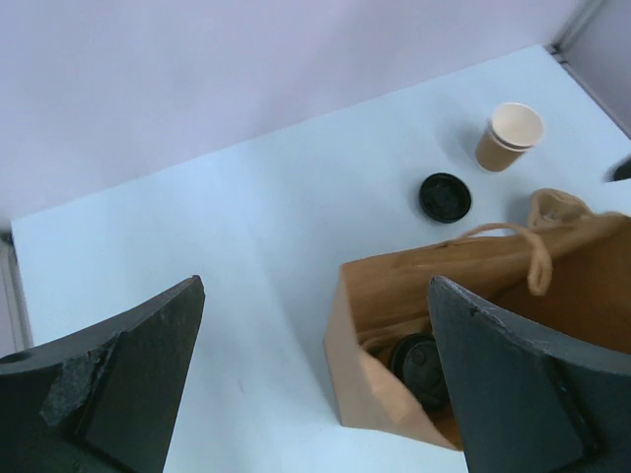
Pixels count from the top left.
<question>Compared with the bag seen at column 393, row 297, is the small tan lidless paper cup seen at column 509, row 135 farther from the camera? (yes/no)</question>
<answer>Yes</answer>
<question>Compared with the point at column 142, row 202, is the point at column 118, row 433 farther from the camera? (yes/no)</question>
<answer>No</answer>
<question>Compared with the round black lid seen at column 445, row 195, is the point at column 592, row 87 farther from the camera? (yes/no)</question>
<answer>Yes</answer>
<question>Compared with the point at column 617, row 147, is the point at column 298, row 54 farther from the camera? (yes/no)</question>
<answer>No</answer>
